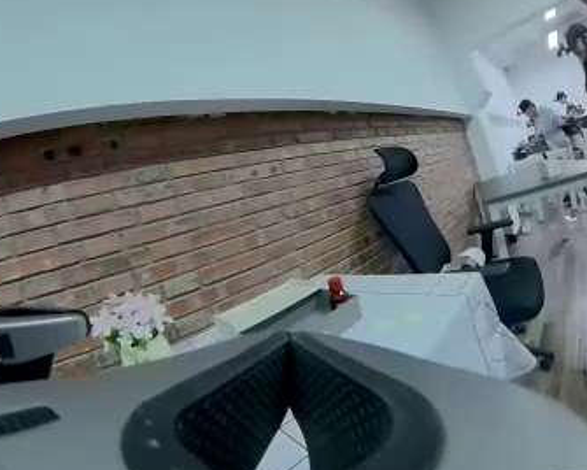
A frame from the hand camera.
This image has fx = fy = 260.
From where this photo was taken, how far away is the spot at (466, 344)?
Approximately 47.9 centimetres.
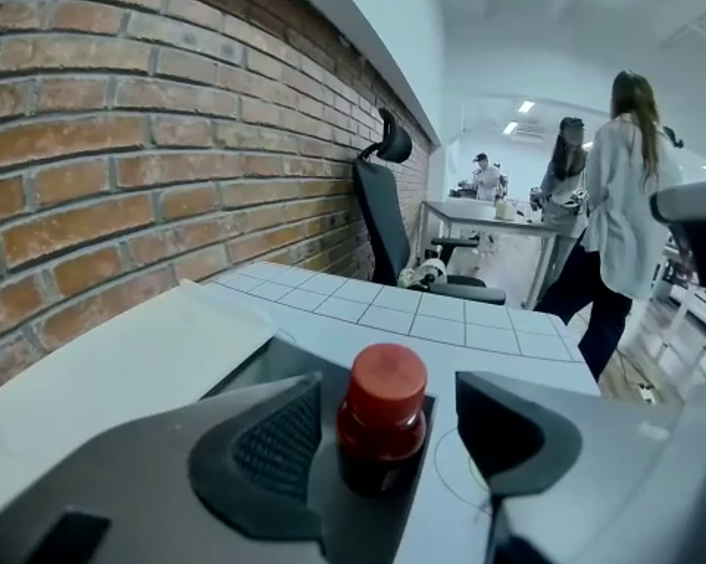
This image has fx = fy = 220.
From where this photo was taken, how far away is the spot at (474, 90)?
Approximately 173.6 centimetres.
